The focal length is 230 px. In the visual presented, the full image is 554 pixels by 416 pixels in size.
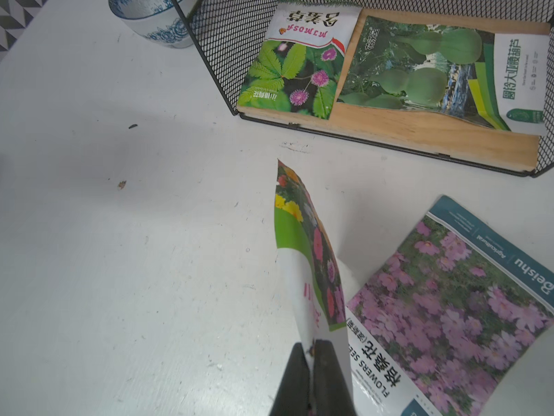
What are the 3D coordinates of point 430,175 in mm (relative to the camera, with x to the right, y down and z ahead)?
(142, -28, 208)

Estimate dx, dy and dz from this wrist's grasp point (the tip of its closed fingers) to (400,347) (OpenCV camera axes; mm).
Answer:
(85, 47, 79)

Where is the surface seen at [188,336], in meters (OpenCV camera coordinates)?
(-0.077, 0.105, 0.207)

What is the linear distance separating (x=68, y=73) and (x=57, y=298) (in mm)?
283

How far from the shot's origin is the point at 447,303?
0.567 ft

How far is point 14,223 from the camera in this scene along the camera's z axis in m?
0.281

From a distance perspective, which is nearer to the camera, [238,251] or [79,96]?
[238,251]

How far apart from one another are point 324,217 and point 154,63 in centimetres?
29.1

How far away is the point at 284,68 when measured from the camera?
0.261m

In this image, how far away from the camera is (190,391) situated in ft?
0.635

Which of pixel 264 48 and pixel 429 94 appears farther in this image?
pixel 264 48

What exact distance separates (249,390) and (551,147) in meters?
0.311

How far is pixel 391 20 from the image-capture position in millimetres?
251

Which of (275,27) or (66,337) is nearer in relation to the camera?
(66,337)

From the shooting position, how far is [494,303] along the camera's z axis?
16.6 centimetres

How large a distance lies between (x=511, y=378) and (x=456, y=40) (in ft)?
0.911

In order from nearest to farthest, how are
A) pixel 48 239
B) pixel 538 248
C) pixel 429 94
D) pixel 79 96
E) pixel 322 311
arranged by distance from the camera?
pixel 322 311
pixel 538 248
pixel 429 94
pixel 48 239
pixel 79 96

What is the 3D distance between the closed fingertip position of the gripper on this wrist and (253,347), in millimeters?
118

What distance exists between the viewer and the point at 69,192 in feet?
0.913

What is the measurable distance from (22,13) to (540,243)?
0.812 m

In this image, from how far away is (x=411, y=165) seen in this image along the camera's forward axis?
0.701ft

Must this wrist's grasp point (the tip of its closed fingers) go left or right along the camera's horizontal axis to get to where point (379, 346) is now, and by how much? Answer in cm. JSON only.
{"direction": "right", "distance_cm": 6.9}

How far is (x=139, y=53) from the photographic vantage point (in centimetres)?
32.6

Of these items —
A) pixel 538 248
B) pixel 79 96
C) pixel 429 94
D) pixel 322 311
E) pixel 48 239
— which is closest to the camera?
pixel 322 311

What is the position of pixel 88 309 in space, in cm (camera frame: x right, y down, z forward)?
(-18.3, 9.2, 23.4)

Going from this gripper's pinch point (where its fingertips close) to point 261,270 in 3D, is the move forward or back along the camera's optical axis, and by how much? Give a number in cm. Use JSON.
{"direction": "forward", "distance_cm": 11.8}

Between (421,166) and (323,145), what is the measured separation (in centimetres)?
9.4
